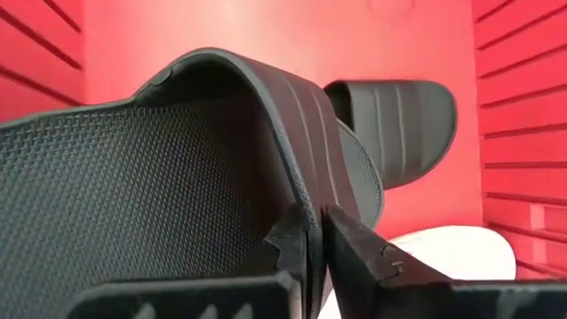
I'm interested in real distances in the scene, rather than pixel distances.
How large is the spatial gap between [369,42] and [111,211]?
27.9cm

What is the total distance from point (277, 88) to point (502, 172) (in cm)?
30.0

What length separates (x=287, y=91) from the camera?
0.360 feet

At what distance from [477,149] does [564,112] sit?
9.1cm

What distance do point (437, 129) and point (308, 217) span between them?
25.4 cm

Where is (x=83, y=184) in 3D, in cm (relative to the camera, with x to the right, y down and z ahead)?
(-9.1, 1.2, 13.7)

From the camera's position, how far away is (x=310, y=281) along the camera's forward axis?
83mm

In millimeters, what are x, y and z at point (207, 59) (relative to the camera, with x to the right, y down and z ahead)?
(-28, -38, 113)

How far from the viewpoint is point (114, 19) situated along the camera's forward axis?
0.868ft

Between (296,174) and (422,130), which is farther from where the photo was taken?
(422,130)

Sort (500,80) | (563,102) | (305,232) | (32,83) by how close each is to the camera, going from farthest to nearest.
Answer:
(500,80) > (563,102) > (32,83) > (305,232)

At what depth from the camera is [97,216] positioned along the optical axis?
0.139m

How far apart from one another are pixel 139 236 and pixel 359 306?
0.113 m

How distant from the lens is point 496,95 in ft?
0.992

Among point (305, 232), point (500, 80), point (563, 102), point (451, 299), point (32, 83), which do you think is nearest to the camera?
point (451, 299)

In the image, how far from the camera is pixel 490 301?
0.114 ft

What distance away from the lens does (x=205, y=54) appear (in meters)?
0.112

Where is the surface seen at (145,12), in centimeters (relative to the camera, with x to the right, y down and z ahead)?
(-12.4, -13.2, 26.9)

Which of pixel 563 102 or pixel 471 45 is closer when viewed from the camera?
pixel 563 102

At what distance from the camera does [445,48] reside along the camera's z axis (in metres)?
0.322

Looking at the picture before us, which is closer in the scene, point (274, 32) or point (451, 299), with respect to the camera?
point (451, 299)

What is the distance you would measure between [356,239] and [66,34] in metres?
0.278

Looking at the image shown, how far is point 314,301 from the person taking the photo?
8.7cm
